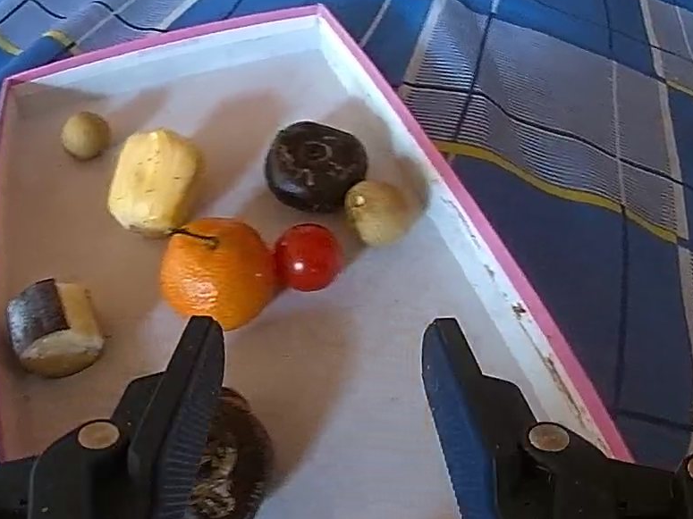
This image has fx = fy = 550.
If one sentence says the orange at (217, 266) is not left of centre and another says the orange at (217, 266) is not right of centre, which sentence is wrong, the second or the first?
the first

Assuming grippers parked at each side edge of the image and the closer one picks things up, will the left gripper pick up the orange at (217, 266)?
yes

